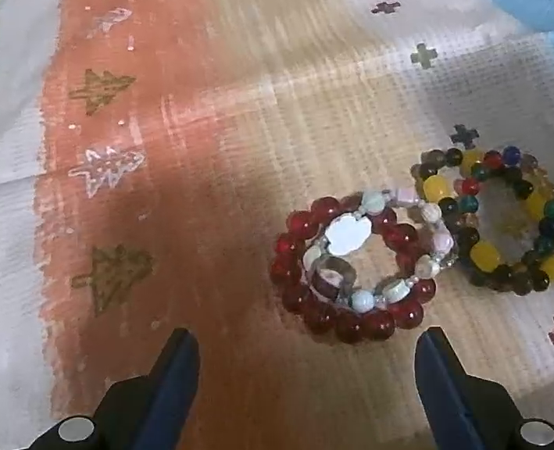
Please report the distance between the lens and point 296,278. 21.1 cm
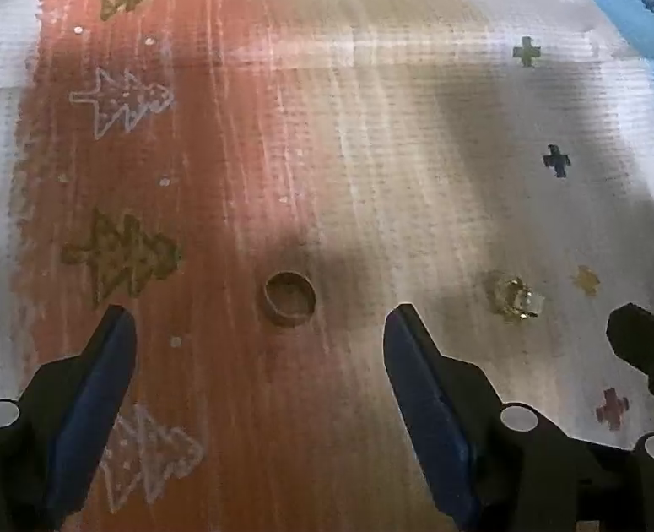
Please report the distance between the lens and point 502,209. 21.1 cm
